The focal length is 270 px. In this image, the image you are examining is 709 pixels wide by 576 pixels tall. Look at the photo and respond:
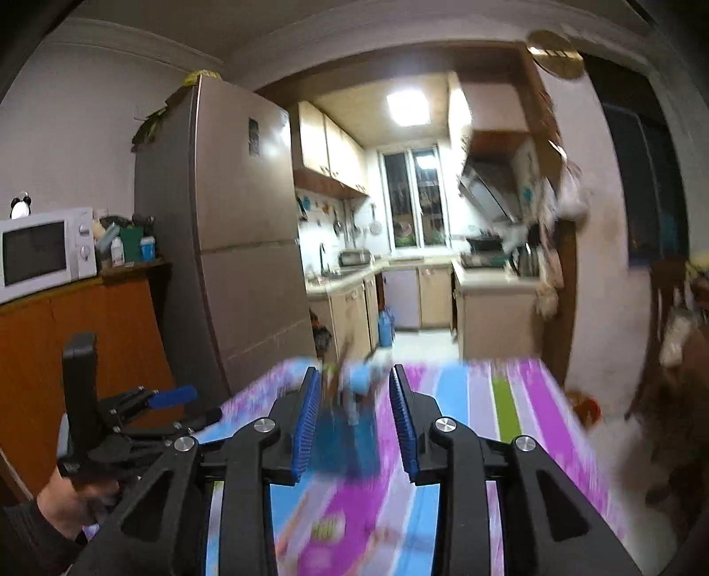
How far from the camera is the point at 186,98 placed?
671mm

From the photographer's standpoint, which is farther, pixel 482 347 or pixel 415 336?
pixel 415 336

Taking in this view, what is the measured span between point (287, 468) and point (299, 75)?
1751 millimetres

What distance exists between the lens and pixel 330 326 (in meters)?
1.77

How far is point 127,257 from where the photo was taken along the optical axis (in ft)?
2.27

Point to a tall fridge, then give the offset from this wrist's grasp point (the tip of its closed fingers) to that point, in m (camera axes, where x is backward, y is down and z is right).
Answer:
(239,231), offset (-0.774, -0.291, -0.407)

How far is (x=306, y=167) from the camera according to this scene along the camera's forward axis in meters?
1.79

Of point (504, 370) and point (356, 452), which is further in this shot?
point (504, 370)

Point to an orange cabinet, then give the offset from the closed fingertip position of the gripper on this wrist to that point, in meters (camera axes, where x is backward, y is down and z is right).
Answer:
(122, 325), offset (-0.545, 0.043, -0.779)

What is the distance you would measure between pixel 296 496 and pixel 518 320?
146.5 centimetres

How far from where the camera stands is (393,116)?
2285 mm

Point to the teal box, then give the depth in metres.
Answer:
(346, 443), 0.332 metres

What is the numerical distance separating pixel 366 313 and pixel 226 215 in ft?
5.57

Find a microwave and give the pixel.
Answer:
[40,253]

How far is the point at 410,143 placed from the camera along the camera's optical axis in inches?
119.29

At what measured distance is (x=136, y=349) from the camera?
72.3cm

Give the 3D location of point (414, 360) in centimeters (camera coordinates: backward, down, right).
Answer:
(-238.7, 52.8, 55.6)

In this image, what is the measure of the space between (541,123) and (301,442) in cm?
156.9

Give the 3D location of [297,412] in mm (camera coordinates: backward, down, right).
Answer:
(-88, 38, -19)

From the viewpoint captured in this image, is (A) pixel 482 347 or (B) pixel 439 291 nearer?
(A) pixel 482 347

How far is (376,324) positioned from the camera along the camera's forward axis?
2.71m
